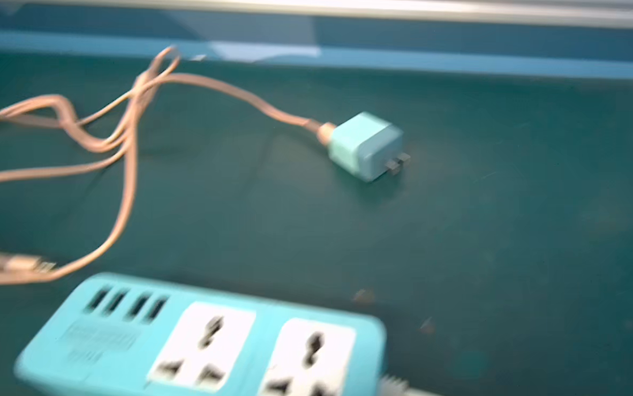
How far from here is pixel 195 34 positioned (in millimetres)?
454

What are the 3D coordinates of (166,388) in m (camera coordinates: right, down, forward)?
(-0.062, 0.077, 0.167)

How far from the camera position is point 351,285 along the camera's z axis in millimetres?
223

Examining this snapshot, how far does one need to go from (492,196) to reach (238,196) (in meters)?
0.196

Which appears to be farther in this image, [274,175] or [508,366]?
[274,175]

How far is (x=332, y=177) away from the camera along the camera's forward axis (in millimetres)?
299

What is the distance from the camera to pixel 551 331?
0.593 ft

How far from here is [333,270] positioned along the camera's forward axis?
0.764 ft

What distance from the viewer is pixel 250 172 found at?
0.314m

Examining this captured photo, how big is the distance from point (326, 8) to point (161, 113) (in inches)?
7.22

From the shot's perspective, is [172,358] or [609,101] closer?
[172,358]

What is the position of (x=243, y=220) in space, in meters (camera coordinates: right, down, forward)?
(-0.049, 0.016, 0.276)

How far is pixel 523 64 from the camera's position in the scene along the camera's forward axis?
0.370 m

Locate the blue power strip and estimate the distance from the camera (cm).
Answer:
(213, 356), 17.3 cm

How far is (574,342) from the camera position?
0.571 ft

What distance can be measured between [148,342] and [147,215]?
125mm

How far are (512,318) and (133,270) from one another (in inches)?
9.37

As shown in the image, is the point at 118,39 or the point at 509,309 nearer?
the point at 509,309
